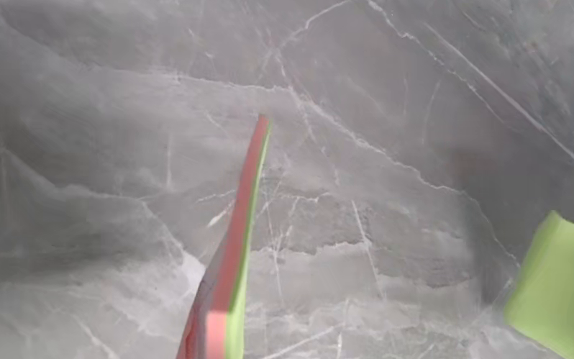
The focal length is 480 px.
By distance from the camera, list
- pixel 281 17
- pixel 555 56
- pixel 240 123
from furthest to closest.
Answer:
pixel 555 56
pixel 281 17
pixel 240 123

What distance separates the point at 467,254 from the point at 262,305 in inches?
5.81

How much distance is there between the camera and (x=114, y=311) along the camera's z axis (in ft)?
0.606

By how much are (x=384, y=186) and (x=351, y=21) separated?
0.096 metres

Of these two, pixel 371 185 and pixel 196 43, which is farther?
pixel 371 185

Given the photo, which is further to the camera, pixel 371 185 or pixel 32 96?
pixel 371 185

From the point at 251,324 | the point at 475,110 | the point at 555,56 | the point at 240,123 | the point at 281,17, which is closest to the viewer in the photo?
the point at 251,324

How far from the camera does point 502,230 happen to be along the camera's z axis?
0.331 metres

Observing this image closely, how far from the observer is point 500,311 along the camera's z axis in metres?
0.311

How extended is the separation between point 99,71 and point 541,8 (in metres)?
0.374

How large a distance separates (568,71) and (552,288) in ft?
0.795

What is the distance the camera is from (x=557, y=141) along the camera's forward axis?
39.1 cm

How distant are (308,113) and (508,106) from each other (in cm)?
17.8

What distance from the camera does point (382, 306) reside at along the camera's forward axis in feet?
0.857

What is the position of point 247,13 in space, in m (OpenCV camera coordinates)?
(-0.023, -0.082, 0.258)

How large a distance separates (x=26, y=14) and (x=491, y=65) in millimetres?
308

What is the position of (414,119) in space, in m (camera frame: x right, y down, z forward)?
(0.076, -0.034, 0.311)

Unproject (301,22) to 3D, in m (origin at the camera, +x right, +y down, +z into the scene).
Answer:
(0.006, -0.082, 0.277)

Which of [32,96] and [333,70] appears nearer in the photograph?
[32,96]

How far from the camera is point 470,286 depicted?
302 millimetres

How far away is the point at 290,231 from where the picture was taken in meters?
0.240

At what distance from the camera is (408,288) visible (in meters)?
0.274

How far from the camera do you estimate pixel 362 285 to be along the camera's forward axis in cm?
25.7
